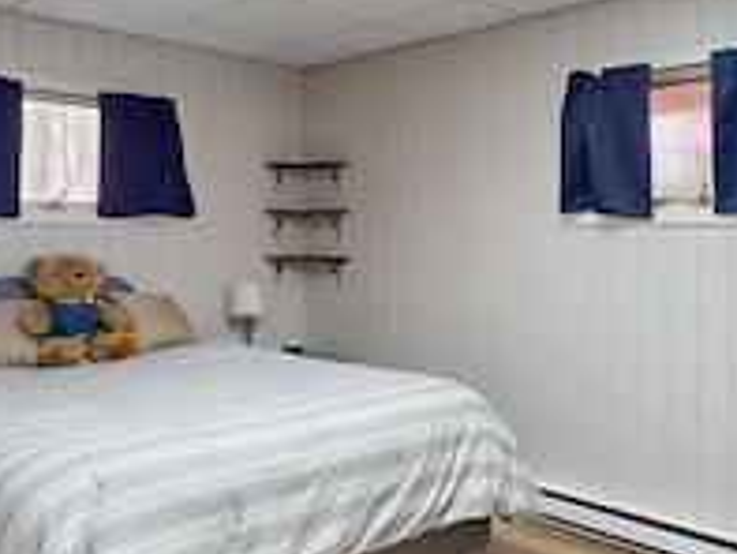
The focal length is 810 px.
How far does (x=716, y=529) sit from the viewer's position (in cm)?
300

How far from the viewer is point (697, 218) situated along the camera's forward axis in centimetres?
302

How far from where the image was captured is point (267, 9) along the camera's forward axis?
3600 mm

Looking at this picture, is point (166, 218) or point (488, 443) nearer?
point (488, 443)

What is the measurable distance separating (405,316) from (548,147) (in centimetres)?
124

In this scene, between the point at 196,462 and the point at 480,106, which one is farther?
the point at 480,106

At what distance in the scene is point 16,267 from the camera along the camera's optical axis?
3.86 meters

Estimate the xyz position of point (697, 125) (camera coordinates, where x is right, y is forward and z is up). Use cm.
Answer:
(134, 307, 61)

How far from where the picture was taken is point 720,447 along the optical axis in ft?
9.82

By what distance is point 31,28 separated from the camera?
3.84 meters

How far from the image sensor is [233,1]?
3.50 metres

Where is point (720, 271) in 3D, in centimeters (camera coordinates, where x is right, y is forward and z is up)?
(137, 296, 3)

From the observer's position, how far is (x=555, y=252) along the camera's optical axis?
3.56m

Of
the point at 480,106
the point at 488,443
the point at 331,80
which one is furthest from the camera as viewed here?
the point at 331,80

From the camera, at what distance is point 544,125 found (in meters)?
3.56

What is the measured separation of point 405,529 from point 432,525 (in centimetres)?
13

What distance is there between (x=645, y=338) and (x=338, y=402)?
54.3 inches

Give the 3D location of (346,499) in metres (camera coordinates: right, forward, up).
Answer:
(-0.04, 2.37, -0.62)

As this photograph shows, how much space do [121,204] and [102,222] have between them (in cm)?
13

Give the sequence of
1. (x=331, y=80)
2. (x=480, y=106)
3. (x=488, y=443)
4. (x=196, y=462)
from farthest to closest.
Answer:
(x=331, y=80) → (x=480, y=106) → (x=488, y=443) → (x=196, y=462)

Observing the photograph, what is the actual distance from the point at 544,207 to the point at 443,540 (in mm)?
1548

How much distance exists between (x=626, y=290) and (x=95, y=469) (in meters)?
2.18

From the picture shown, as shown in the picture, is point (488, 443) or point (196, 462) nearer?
point (196, 462)
